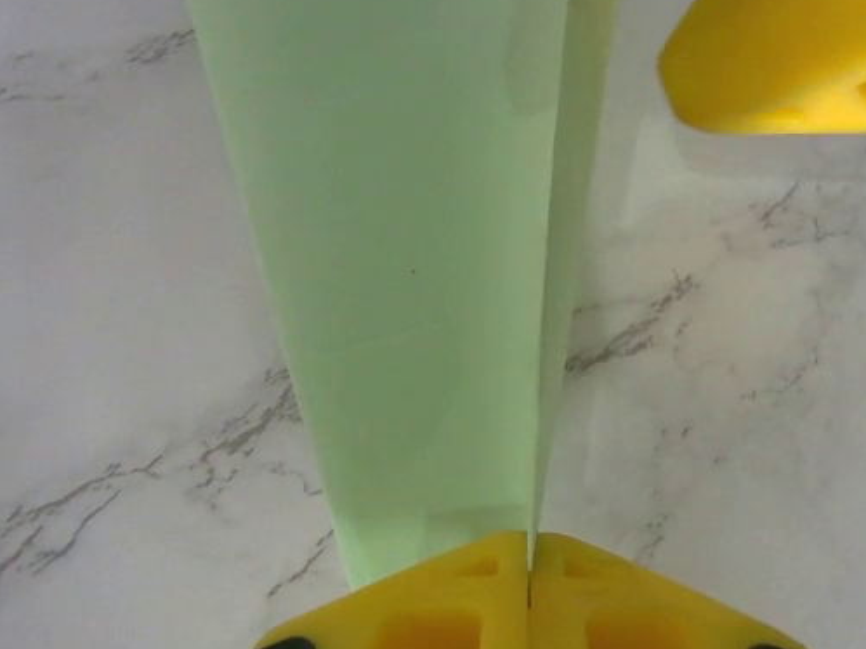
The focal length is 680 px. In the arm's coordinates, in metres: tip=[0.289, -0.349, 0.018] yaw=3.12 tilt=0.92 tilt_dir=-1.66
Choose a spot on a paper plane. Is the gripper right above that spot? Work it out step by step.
Paper plane: at (422, 259)
Going straight down, the gripper lands at: (526, 576)
Error right in the image: about -0.019 m
Error up in the image: about 0.051 m
Image right, in the arm's axes = (cos(yaw), sin(yaw)) = (cos(3.12), sin(3.12)) = (-1.000, 0.022)
Image up, in the arm's axes = (-sin(yaw), cos(yaw)) = (-0.022, -1.000)
Move = error right * image right + error up * image up = -0.019 * (-1.000, 0.022) + 0.051 * (-0.022, -1.000) = (0.018, -0.051) m
New position = tip + move = (0.289, -0.349) + (0.018, -0.051) = (0.307, -0.400) m
Distance to move = sqrt(0.018^2 + (-0.051)^2) = 0.054 m
Lined up (within 0.02 m)? 0.054 >= 0.02, so no
